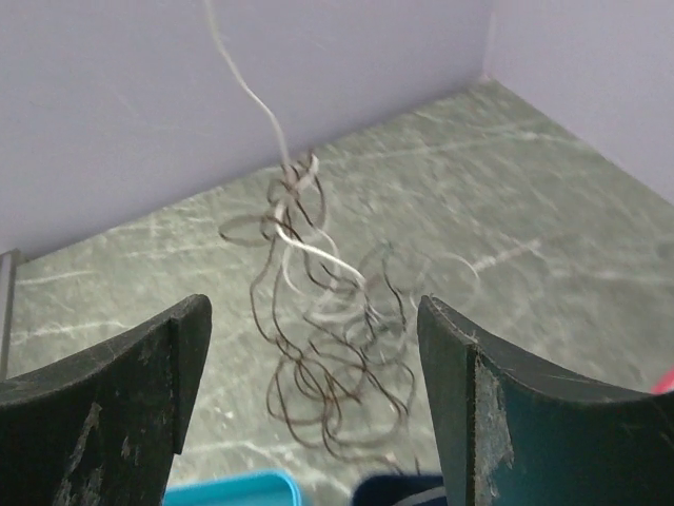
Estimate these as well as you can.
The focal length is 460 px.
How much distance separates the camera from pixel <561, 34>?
~21.2 in
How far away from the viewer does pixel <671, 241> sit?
~17.7 in
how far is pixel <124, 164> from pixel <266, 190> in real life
~7.0 in
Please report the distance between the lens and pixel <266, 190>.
~23.2 in
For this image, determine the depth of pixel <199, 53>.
~20.1 in
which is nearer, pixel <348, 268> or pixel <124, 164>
pixel <348, 268>
